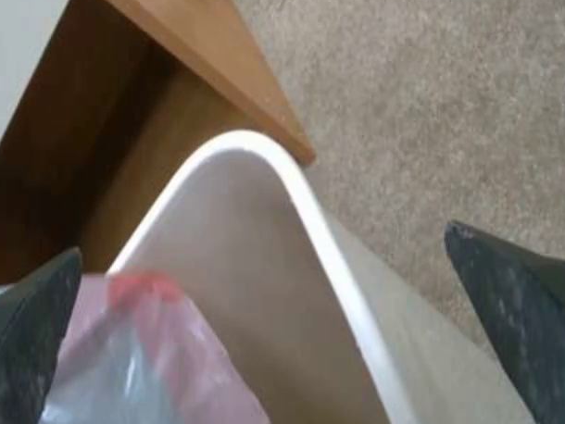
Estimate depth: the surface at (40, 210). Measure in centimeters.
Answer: Roughly 71.8 centimeters
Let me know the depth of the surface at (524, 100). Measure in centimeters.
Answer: Roughly 39.5 centimeters
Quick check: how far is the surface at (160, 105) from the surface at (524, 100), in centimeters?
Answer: Roughly 43.7 centimeters
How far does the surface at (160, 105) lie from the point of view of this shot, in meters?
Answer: Roughly 0.623 meters
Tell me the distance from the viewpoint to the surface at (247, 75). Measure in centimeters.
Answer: Roughly 49.1 centimeters
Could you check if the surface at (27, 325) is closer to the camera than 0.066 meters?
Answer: No
